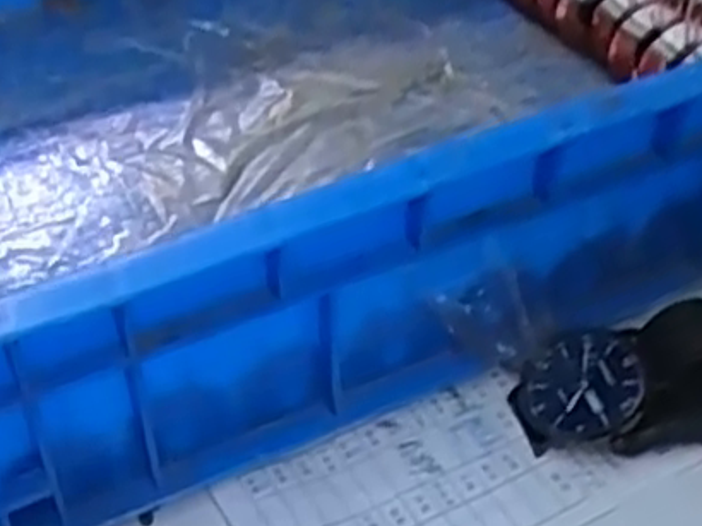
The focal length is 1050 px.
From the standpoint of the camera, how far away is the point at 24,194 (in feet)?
1.40

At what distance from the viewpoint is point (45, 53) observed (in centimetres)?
50.1

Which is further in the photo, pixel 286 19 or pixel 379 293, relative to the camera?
pixel 286 19

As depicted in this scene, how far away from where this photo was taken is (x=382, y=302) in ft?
1.05

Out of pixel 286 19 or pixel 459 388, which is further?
pixel 286 19

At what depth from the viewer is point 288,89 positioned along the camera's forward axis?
1.545 ft

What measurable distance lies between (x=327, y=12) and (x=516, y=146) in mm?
252

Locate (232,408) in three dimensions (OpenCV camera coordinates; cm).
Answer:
(-3.6, 4.4, 31.8)

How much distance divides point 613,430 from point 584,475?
16 mm

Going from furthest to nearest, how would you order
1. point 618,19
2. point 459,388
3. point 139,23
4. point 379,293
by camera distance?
point 139,23 → point 618,19 → point 459,388 → point 379,293

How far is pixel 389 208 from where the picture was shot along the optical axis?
0.28m

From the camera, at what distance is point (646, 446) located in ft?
1.10

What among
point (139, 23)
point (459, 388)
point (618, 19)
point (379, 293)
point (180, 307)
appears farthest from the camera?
point (139, 23)

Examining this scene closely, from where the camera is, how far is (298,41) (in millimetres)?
505

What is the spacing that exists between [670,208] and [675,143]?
0.04m

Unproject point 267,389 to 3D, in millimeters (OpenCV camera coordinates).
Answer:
(-26, 39, 320)

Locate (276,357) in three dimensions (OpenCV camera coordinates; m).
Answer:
(-0.022, 0.028, 0.310)

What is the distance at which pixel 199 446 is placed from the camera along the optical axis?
0.32 m

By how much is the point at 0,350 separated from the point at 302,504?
0.11m

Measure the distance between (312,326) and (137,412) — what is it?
5.6 cm

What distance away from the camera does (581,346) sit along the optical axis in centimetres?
34.6

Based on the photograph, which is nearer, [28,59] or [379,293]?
[379,293]
